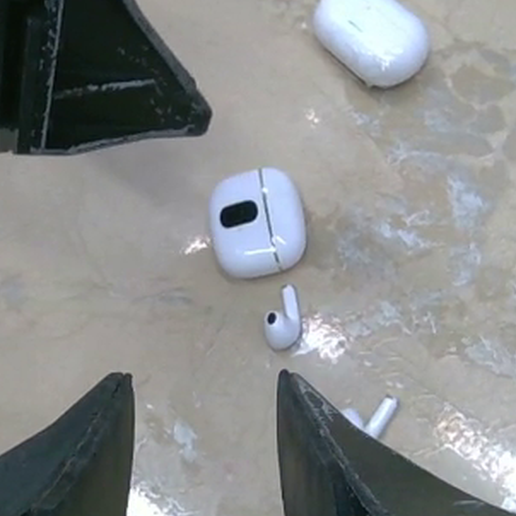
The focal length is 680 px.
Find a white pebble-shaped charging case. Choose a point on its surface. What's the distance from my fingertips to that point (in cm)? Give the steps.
Where the fingertips would meet: pixel (202, 387), depth ≈ 14.9 cm
White pebble-shaped charging case: pixel (359, 23), depth ≈ 33.4 cm
Ahead = object depth - fingertip depth = 33.4 - 14.9 = 18.5 cm
Right of the fingertips ≈ 7.7 cm
Down from the fingertips ≈ -15.9 cm
Distance = √(ahead² + right² + down²) = √(18.5² + 7.7² + (-15.9)²) = 25.6 cm
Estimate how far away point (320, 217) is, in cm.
33.0
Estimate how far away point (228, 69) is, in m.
0.379
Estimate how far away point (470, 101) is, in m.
0.328
